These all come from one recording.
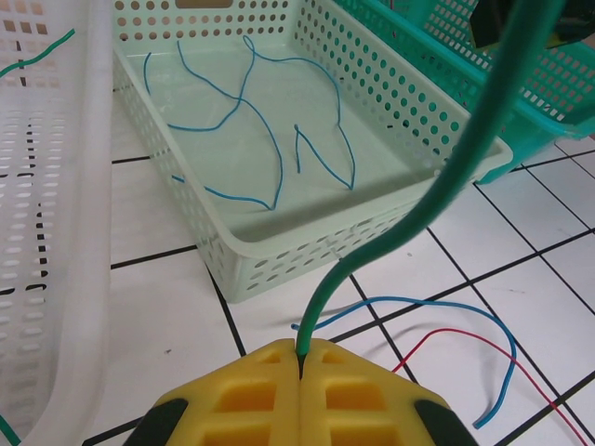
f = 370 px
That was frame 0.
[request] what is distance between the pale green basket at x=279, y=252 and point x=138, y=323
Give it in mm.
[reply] 110 mm
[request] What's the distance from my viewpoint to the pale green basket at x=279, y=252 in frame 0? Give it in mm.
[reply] 184 mm
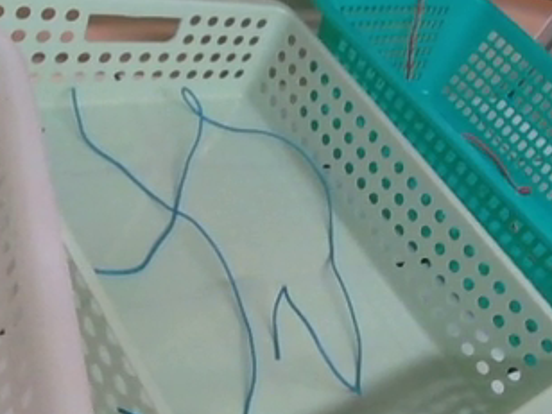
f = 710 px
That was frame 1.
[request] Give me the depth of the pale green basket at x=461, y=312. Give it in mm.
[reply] 445 mm
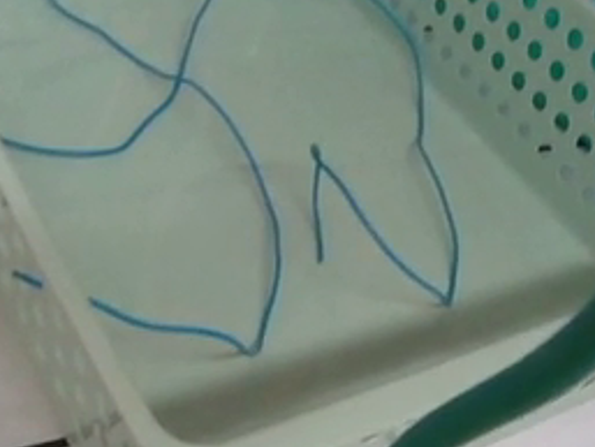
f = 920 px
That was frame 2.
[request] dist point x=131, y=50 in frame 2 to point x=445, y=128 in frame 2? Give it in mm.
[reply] 147 mm
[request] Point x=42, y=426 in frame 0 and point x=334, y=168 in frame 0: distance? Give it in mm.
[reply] 298 mm
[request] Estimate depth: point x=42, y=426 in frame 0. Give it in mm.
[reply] 102 mm
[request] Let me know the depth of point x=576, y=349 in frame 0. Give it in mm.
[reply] 292 mm
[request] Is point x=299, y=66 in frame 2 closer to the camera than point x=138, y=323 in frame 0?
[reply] No
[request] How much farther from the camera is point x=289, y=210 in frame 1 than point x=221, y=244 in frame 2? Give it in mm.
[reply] 151 mm
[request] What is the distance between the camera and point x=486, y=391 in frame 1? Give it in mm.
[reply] 434 mm
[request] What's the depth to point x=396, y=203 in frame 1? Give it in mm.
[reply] 473 mm
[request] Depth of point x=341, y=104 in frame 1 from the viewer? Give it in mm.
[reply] 498 mm
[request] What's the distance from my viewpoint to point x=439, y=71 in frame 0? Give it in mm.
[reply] 358 mm
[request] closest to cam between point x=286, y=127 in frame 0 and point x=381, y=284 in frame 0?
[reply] Point x=381, y=284 in frame 0
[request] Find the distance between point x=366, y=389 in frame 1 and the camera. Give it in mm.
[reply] 411 mm
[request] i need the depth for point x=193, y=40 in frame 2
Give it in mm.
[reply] 436 mm
